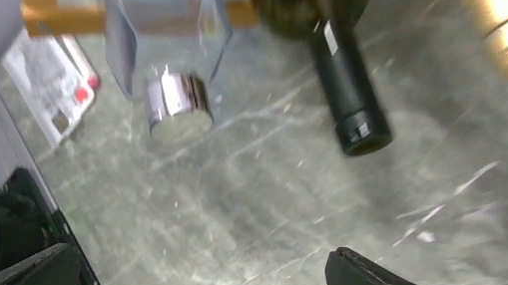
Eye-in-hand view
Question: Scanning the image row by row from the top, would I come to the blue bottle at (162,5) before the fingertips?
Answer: yes

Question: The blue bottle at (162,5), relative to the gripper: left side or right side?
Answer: left

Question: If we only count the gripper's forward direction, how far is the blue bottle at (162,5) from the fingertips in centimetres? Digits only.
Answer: 13.2

